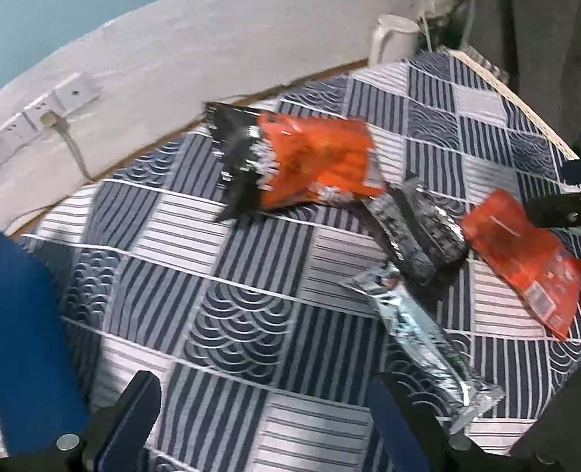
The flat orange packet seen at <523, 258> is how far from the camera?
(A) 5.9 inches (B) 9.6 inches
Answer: B
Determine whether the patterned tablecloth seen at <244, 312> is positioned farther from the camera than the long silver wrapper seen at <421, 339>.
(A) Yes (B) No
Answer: A
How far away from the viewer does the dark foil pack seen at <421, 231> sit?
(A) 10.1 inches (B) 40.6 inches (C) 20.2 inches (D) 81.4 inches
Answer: A
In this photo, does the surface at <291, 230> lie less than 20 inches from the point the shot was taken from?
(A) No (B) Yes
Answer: B
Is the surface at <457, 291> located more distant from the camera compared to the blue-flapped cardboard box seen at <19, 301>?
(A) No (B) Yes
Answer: B
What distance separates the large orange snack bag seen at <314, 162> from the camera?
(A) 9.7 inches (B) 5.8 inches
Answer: A
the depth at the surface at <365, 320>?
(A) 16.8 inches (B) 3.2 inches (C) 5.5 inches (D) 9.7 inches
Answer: D
